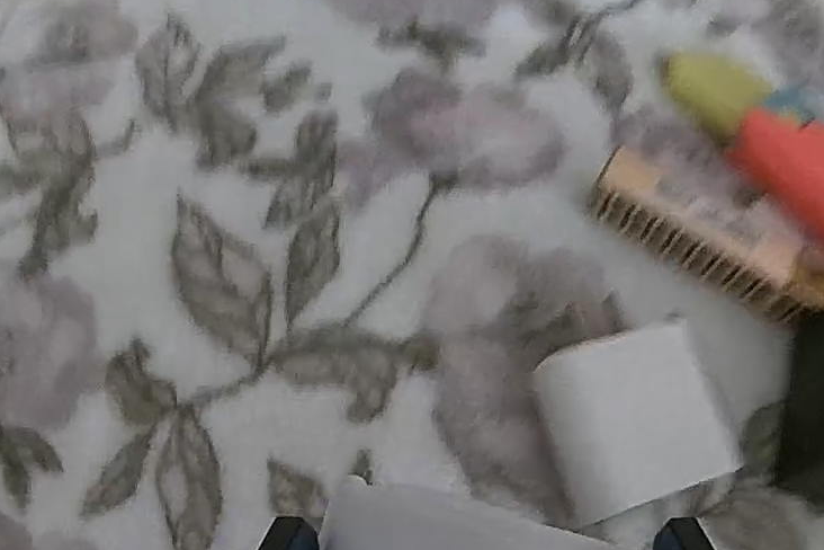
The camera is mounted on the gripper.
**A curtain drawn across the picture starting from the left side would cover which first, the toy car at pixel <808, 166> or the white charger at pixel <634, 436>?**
the white charger

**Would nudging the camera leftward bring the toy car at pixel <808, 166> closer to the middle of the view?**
no

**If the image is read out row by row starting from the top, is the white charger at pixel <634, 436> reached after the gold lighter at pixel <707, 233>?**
yes

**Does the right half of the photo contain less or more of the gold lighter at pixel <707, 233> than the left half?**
more

